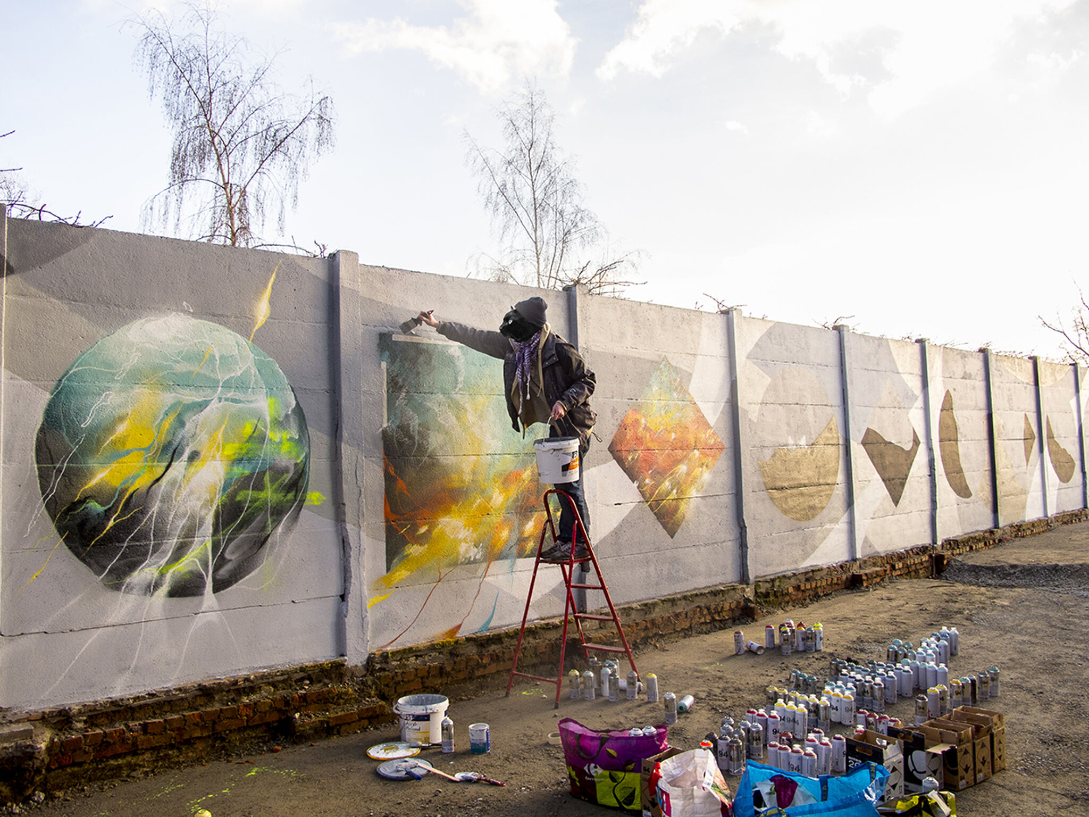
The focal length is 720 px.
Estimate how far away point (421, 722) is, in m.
4.156
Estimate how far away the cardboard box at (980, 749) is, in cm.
352.9
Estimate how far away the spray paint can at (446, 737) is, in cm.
400.4
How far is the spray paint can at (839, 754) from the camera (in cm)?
363.5
